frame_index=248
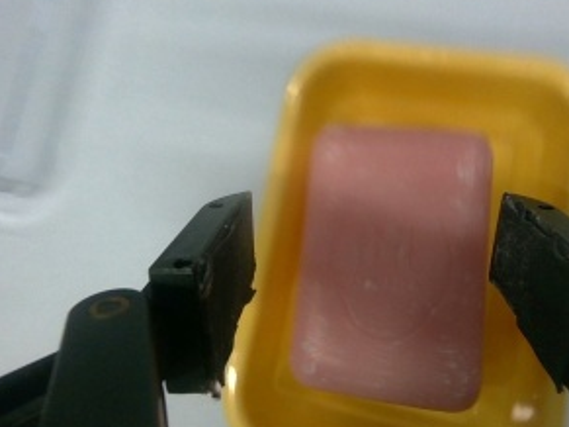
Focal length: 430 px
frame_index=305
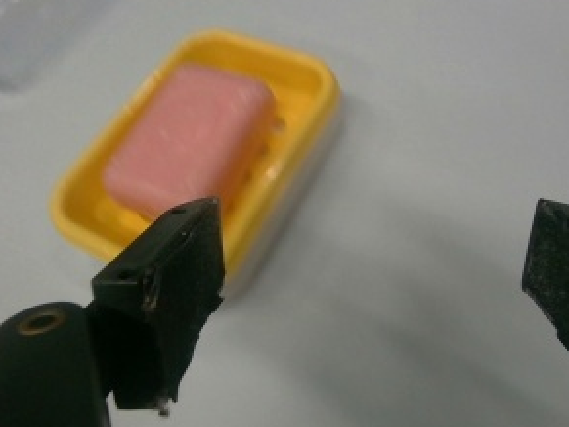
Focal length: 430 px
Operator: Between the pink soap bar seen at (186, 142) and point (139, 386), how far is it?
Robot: 135 mm.
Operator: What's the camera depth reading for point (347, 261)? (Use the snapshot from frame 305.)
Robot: 198 mm.
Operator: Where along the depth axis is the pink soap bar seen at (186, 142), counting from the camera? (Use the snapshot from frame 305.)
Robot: 193 mm.
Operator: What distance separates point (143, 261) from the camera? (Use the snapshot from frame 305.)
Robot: 74 mm.
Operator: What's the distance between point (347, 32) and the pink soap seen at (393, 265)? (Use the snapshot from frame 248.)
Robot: 105 mm.
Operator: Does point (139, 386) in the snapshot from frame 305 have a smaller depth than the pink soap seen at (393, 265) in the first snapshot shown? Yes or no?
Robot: Yes.
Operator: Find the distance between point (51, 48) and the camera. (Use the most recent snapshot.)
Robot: 305 mm.
